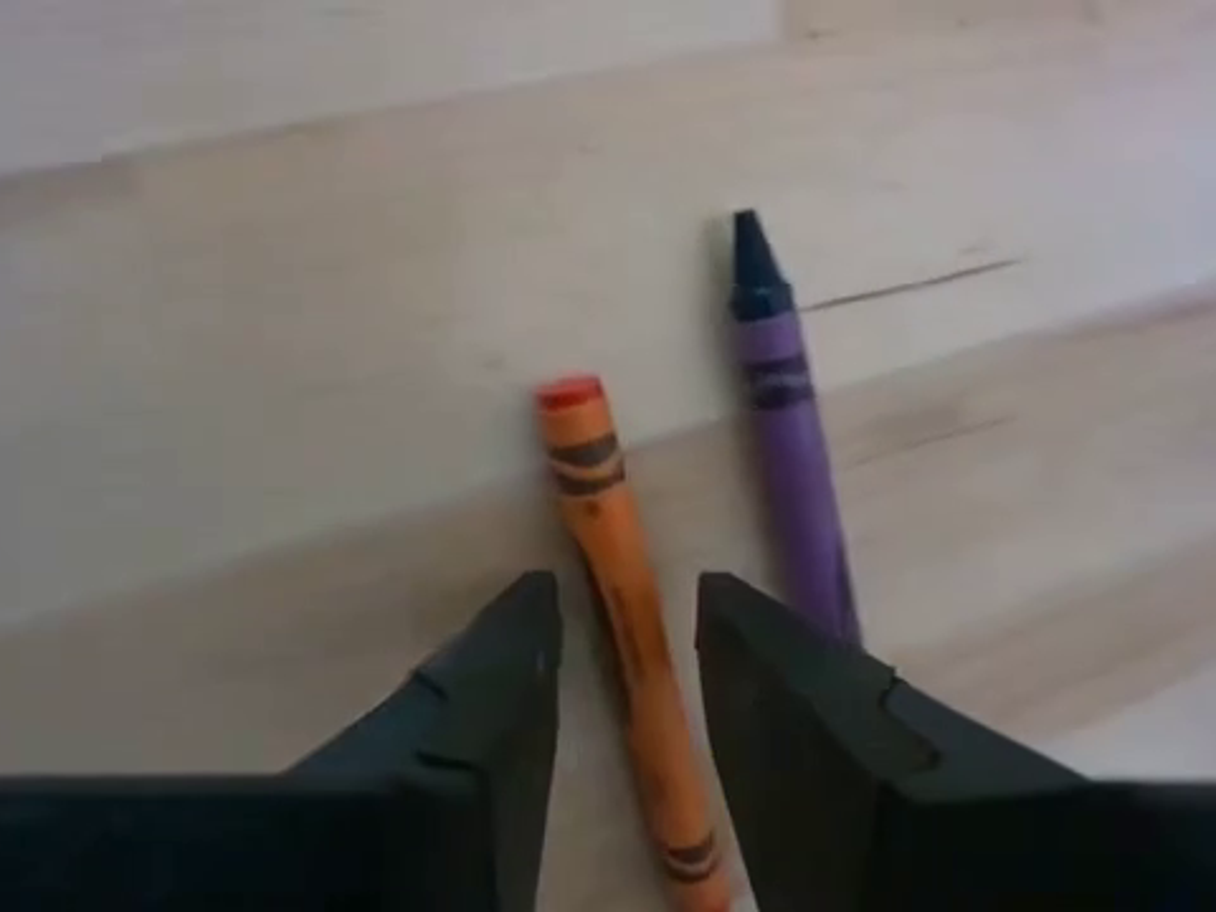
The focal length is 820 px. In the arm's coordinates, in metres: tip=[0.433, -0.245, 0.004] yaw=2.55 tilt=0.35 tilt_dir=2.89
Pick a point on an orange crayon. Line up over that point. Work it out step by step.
Orange crayon: at (599, 507)
Going straight down, the gripper lands at: (630, 606)
Gap right in the picture: about -0.006 m
Gap up in the picture: about 0.016 m
Picture right, in the arm's axes = (cos(yaw), sin(yaw)) = (cos(2.55), sin(2.55)) = (-0.830, 0.558)
Picture up, in the arm's axes = (-sin(yaw), cos(yaw)) = (-0.558, -0.830)
Move = gap right * picture right + gap up * picture up = -0.006 * (-0.830, 0.558) + 0.016 * (-0.558, -0.830) = (-0.004, -0.017) m
New position = tip + move = (0.433, -0.245) + (-0.004, -0.017) = (0.429, -0.262) m
Distance to move = sqrt((-0.004)^2 + (-0.017)^2) = 0.017 m
Lined up to begin with (within 0.02 m)? 0.017 < 0.02, so yes
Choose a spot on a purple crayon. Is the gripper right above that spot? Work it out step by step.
Purple crayon: at (781, 419)
Going straight down, the gripper lands at: (630, 606)
Gap right in the picture: about 0.021 m
Gap up in the picture: about 0.024 m
Picture right, in the arm's axes = (cos(yaw), sin(yaw)) = (cos(2.55), sin(2.55)) = (-0.830, 0.558)
Picture up, in the arm's axes = (-sin(yaw), cos(yaw)) = (-0.558, -0.830)
Move = gap right * picture right + gap up * picture up = 0.021 * (-0.830, 0.558) + 0.024 * (-0.558, -0.830) = (-0.031, -0.008) m
New position = tip + move = (0.433, -0.245) + (-0.031, -0.008) = (0.402, -0.253) m
Distance to move = sqrt((-0.031)^2 + (-0.008)^2) = 0.032 m
Lined up (within 0.02 m)? 0.032 >= 0.02, so no
